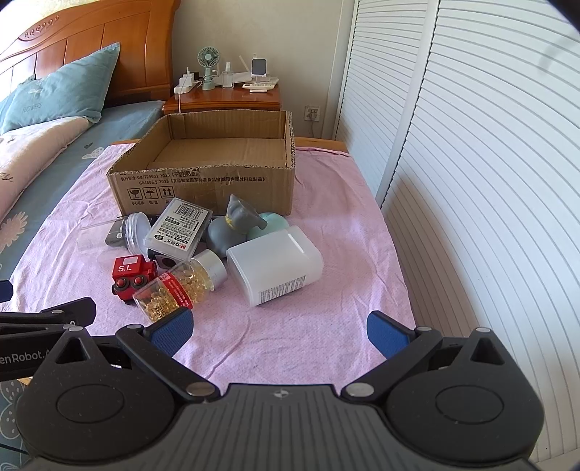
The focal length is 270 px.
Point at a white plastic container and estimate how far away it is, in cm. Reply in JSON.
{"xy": [275, 268], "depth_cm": 25.9}
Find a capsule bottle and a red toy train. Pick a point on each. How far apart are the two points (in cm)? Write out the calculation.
Capsule bottle: at (178, 286), depth ≈ 23.2 cm
Red toy train: at (132, 273), depth ≈ 25.3 cm
Gap in the image plane ≈ 6.3 cm
Depth gap = 25.3 - 23.2 = 2.1 cm
Straight-line distance = sqrt(gap in the image plane^2 + depth gap^2) = sqrt(6.3^2 + 2.1^2) = 6.6 cm
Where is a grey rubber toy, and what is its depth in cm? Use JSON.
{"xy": [233, 226], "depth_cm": 28.9}
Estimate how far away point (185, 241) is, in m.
0.275
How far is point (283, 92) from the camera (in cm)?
124.5
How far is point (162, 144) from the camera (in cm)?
46.4
